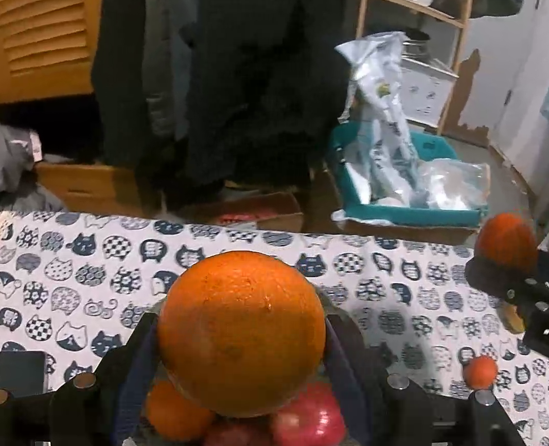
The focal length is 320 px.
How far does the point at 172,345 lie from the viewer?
9.0 cm

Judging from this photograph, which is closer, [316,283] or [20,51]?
[316,283]

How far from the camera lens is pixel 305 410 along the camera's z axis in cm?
22.8

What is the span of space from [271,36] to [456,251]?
1.446ft

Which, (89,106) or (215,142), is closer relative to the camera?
(215,142)

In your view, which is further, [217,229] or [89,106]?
[89,106]

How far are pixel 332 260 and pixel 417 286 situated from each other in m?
0.129

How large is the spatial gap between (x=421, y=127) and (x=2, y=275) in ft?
3.153

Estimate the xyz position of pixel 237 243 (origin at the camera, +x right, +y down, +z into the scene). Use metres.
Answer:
(-0.047, 0.026, 0.405)

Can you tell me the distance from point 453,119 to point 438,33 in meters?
0.879

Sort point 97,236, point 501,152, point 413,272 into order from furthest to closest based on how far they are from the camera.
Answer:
1. point 501,152
2. point 413,272
3. point 97,236

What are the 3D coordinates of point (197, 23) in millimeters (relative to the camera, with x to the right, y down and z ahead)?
(-107, -307, 402)

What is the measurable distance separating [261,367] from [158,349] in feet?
0.122

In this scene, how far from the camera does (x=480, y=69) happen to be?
52.64 inches

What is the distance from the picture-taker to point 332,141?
2.103ft

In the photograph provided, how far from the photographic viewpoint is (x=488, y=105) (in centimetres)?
148.7

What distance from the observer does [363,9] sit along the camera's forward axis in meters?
0.587

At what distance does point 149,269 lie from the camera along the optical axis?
14.41 inches

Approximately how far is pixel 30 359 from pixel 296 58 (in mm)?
622

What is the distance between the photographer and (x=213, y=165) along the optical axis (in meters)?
0.557

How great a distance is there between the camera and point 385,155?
1.938ft

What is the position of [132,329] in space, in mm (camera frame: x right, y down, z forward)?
(-162, 123, 323)

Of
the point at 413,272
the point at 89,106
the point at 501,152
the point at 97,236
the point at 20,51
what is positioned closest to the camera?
the point at 97,236
